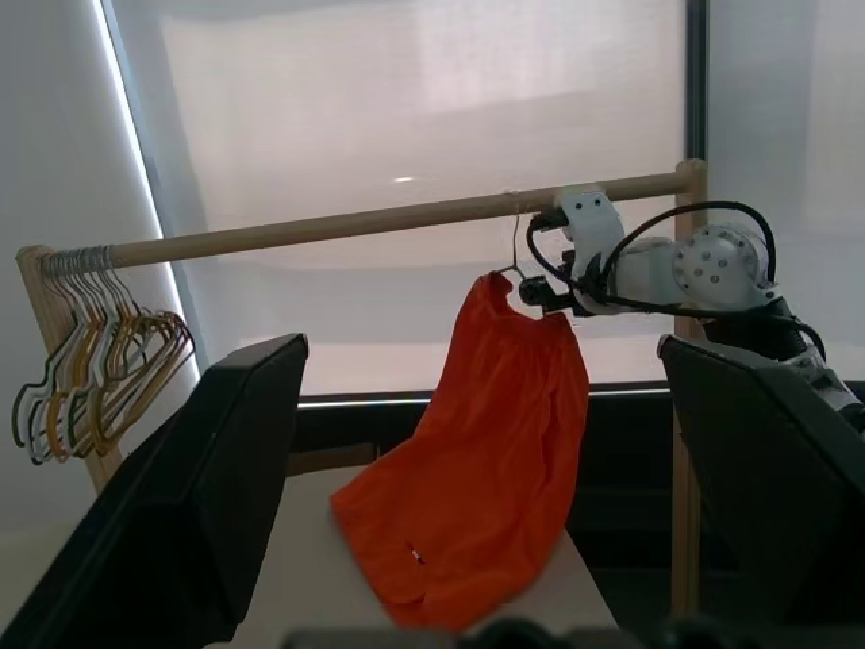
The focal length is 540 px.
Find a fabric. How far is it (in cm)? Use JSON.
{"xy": [452, 523], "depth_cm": 54.4}
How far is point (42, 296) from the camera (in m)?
0.69
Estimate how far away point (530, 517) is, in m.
0.51
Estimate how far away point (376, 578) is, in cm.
51.7
